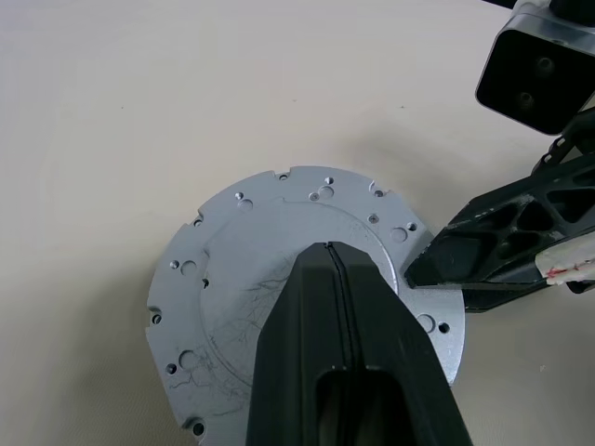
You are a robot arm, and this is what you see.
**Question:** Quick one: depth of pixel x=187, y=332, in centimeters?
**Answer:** 9.5 centimeters

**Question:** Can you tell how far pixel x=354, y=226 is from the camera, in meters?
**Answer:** 0.113 meters

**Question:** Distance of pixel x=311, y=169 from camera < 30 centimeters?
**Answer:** yes

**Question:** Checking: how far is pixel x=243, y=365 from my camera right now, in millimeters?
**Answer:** 91 millimeters

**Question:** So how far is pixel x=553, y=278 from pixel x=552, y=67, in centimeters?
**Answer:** 7.3 centimeters

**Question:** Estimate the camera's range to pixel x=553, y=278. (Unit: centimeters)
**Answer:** 9.9 centimeters

